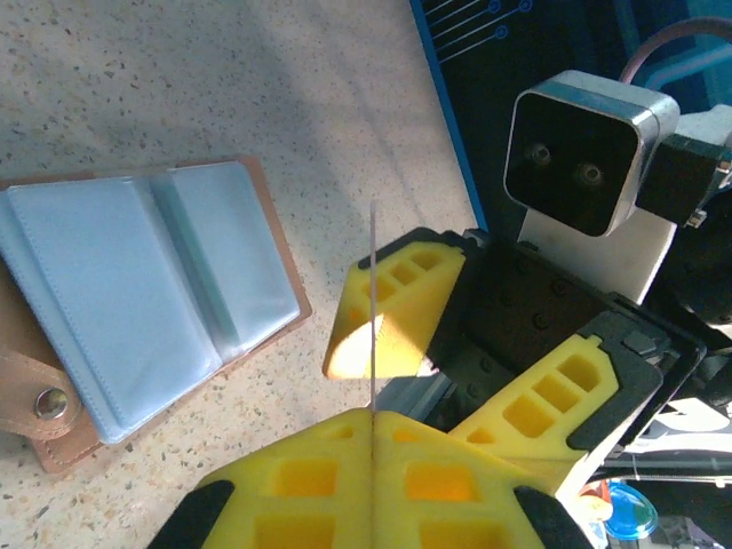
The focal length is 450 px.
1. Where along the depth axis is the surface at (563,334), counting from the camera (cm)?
16.2
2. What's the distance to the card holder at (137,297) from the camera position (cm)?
18.2
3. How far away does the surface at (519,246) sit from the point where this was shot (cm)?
17.3
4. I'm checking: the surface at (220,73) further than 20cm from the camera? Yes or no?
yes
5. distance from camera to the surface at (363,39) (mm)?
448
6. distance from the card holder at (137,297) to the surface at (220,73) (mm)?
157
